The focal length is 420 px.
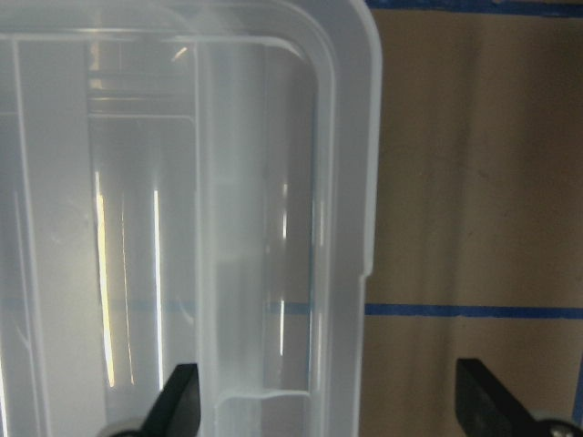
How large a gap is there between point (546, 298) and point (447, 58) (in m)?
0.213

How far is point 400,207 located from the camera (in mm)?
338

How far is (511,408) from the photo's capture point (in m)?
0.112

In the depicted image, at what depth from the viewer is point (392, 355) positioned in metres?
0.359

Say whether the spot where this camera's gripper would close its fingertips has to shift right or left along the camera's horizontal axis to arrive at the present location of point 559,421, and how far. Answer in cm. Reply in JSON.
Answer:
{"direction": "right", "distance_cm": 5.3}

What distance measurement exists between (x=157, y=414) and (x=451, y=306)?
294mm

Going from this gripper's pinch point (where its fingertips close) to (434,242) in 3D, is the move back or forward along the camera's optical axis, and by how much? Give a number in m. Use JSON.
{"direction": "forward", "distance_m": 0.183}

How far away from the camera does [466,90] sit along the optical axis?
32.3cm

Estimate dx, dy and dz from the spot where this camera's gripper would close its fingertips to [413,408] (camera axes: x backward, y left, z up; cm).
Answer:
(-20.8, -9.2, -10.8)

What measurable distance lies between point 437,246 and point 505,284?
0.220 ft

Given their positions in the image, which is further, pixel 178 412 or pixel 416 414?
pixel 416 414

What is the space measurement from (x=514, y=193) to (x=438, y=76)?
0.111 meters

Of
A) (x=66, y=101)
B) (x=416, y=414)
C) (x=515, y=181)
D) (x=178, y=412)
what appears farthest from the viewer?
(x=416, y=414)

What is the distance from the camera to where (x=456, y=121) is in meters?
0.327

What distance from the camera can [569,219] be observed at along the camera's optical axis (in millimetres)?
342

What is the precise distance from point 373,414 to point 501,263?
16.9cm

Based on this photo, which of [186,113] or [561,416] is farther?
[561,416]

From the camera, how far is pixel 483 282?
1.149ft

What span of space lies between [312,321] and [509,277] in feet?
0.547

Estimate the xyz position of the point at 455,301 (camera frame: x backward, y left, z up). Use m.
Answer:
(-0.352, -0.135, -0.069)

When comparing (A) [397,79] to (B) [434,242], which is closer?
(A) [397,79]

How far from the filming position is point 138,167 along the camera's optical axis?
1.064 ft

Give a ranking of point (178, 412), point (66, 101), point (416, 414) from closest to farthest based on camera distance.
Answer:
1. point (178, 412)
2. point (66, 101)
3. point (416, 414)

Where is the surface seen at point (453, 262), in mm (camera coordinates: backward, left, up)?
(-347, -131, -36)

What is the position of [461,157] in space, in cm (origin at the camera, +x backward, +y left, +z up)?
(-33.2, -13.2, 4.8)

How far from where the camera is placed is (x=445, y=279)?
1.145 feet

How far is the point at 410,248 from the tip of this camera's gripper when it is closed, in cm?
20.4
